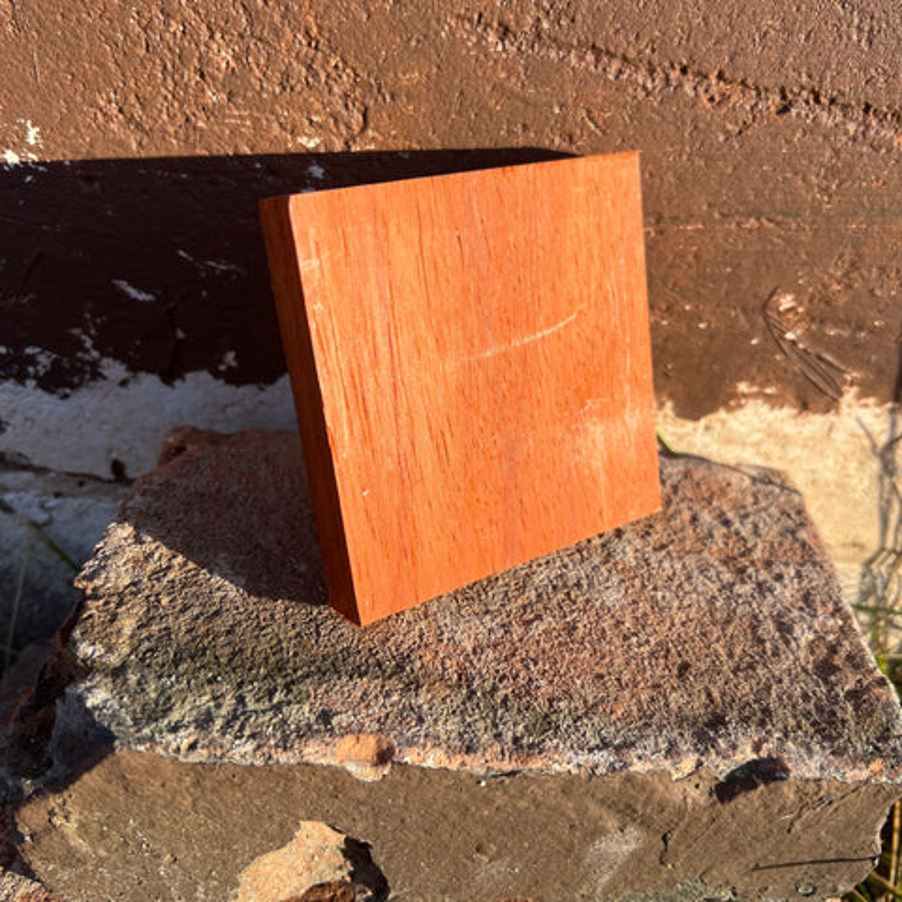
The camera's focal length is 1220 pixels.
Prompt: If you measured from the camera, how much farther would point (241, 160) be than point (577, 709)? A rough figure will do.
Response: About 42 mm.

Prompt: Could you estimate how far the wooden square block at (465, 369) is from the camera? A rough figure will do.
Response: About 284 mm.

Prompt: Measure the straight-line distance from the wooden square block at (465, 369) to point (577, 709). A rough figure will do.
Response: About 82 mm.

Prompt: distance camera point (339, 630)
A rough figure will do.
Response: About 287 mm.

